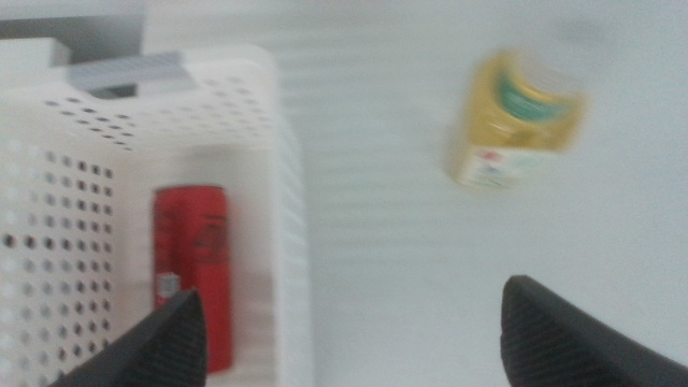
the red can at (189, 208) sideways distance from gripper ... left: 11 centimetres
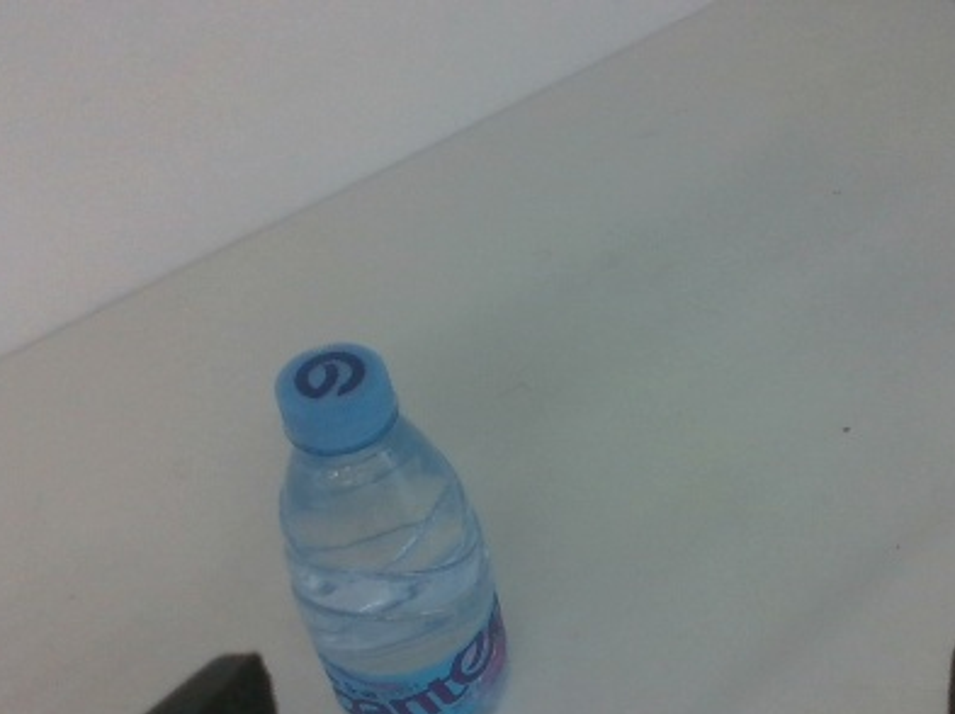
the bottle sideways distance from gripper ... left: 6 centimetres
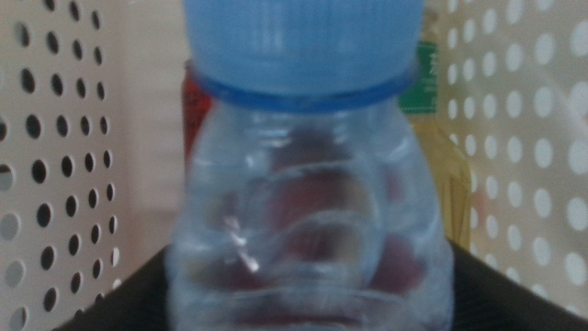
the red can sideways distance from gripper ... left: 6 centimetres
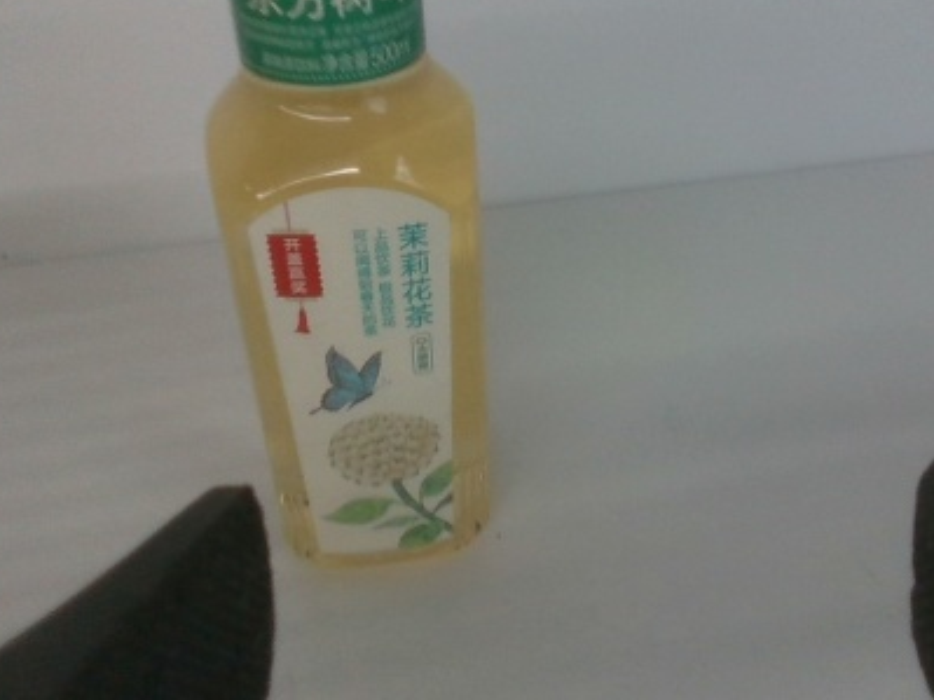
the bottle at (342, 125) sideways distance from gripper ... left: 5 centimetres
